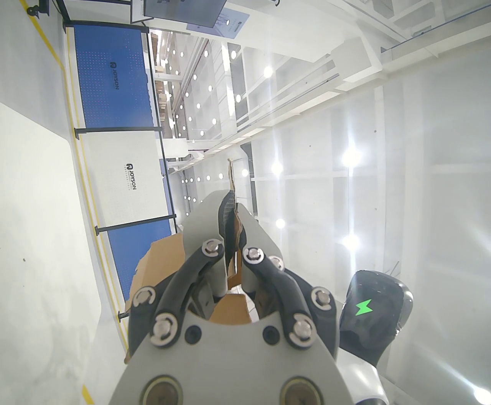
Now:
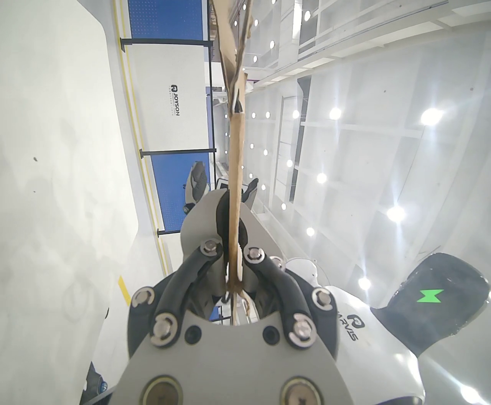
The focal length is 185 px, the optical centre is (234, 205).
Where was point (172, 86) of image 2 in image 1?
[128, 165]
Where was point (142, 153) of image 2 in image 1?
[97, 230]
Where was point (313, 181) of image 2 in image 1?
[274, 227]
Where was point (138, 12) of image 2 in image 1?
[92, 106]
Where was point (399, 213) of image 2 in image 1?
[353, 240]
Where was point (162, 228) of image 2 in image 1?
[124, 309]
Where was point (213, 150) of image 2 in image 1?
[173, 216]
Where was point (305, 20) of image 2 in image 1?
[237, 101]
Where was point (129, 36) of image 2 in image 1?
[83, 126]
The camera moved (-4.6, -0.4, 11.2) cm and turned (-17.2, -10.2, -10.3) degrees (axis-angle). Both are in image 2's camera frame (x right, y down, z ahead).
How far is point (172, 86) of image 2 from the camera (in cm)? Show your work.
Match in image 1: (128, 165)
Lens distortion: small
Corrected for the turn = (128, 165) rotated by (17.2, 10.2, 10.3) degrees = (172, 90)
Shift in y = 90 - 86 = 4 px, too small to triangulate
Estimated depth ~ 248.3 cm
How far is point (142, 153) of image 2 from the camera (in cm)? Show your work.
Match in image 1: (97, 230)
Lens distortion: small
Corrected for the turn = (97, 230) rotated by (17.2, 10.2, 10.3) degrees = (143, 154)
Shift in x = 143 - 142 = 1 px, too small to triangulate
Estimated depth ~ 279.3 cm
